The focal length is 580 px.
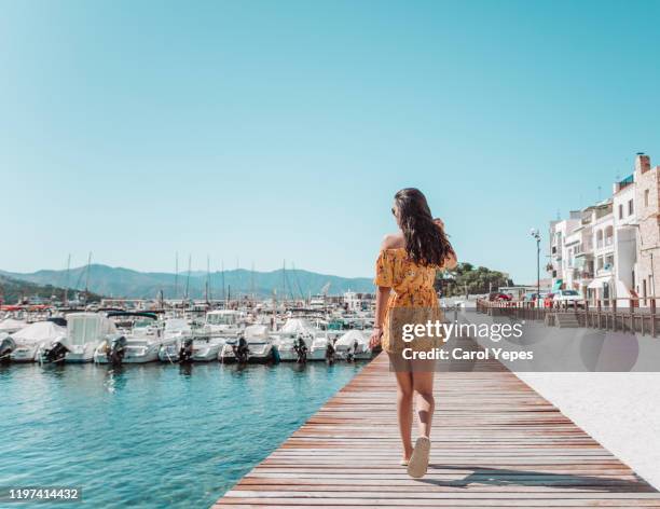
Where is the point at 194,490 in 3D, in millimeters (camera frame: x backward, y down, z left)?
(-12109, 4937, 2836)

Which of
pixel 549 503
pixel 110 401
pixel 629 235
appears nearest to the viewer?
pixel 549 503

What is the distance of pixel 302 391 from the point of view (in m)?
27.7

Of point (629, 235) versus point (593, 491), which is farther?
point (629, 235)

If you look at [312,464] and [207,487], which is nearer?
[312,464]

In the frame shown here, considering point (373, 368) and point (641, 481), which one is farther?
point (373, 368)

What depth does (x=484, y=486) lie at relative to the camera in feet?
13.6

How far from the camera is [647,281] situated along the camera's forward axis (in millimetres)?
37812

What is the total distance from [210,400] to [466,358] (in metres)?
14.3

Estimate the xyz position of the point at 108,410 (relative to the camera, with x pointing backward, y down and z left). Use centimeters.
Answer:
(-2345, 632, 899)

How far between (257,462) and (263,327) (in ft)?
92.5

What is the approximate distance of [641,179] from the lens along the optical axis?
38.7 meters

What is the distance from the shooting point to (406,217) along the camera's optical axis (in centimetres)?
431

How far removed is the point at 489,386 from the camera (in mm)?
10016

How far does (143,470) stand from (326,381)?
58.7ft

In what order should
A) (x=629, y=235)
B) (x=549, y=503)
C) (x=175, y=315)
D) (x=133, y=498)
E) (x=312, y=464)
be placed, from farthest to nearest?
(x=175, y=315)
(x=629, y=235)
(x=133, y=498)
(x=312, y=464)
(x=549, y=503)

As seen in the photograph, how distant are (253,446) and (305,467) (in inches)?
489

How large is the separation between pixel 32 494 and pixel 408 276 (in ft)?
37.2

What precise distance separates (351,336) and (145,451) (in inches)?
965

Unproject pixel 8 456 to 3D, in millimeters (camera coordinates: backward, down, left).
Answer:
(-16188, 5664, 9017)

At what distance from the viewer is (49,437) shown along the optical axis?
18500mm

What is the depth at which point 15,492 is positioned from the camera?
39.8 ft

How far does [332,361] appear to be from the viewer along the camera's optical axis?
38219 mm
